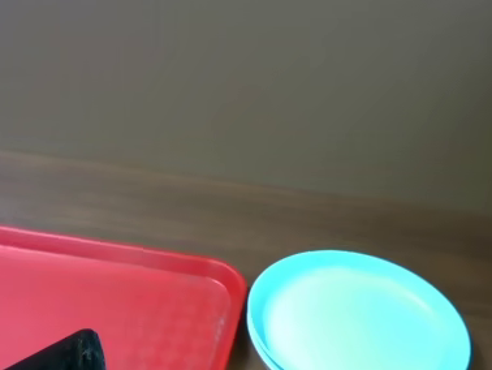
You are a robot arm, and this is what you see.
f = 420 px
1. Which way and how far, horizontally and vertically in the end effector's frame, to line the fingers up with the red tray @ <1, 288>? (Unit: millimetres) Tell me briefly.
Move 263 millimetres to the left and 150 millimetres down.
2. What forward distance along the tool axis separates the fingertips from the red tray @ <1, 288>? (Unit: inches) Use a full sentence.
Along the tool axis, the red tray @ <1, 288> sits beyond the tool tip by 8.7 inches.
